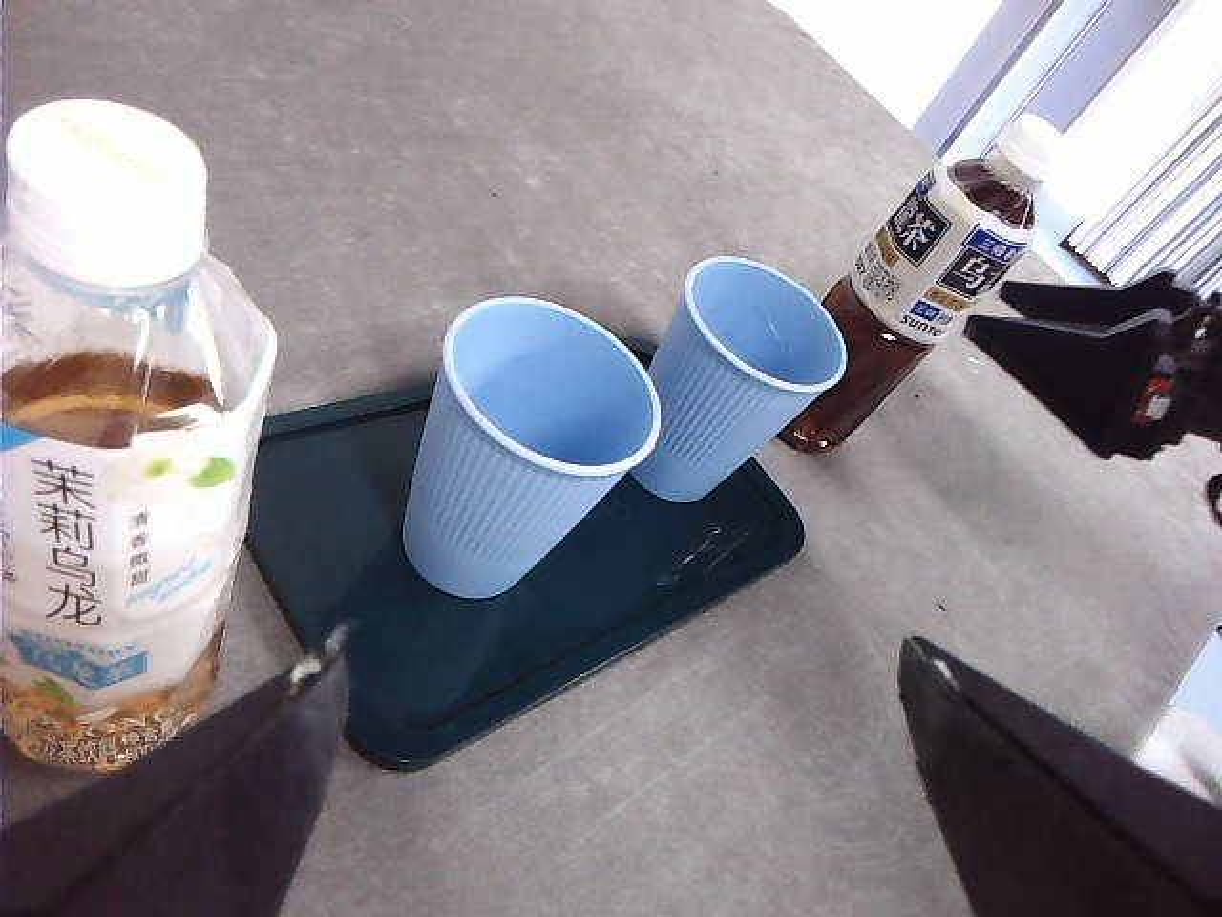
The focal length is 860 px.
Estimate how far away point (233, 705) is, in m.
0.102
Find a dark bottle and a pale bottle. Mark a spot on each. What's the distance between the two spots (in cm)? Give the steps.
Dark bottle: pixel (917, 289), depth ~ 44.8 cm
Pale bottle: pixel (105, 440), depth ~ 16.3 cm
Gap in the image plane ~ 26.2 cm
Depth gap = 44.8 - 16.3 = 28.5 cm
Straight-line distance = sqrt(gap in the image plane**2 + depth gap**2) = sqrt(26.2**2 + 28.5**2) = 38.7 cm
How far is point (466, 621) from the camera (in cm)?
36.4
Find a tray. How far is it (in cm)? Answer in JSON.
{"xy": [573, 631], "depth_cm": 38.3}
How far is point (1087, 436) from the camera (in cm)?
39.9
